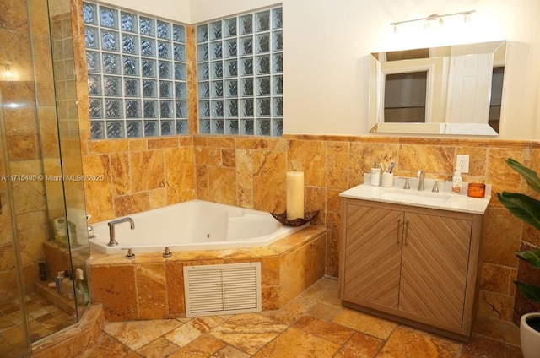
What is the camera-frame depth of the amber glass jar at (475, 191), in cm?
231.4
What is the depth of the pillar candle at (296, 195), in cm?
295.5
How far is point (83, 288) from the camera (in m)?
2.289
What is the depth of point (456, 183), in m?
2.400
